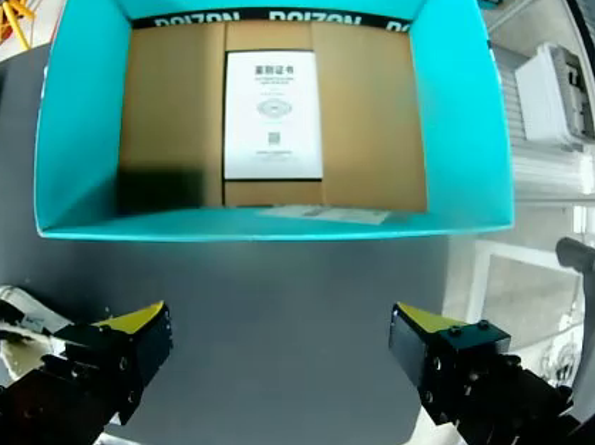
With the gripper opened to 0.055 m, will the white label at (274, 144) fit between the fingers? No.
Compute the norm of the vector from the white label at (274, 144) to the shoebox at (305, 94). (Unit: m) Roughly 0.073 m.
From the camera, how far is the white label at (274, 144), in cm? Roughly 34.7 cm.
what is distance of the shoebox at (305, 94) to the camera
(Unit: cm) Roughly 34.6 cm.
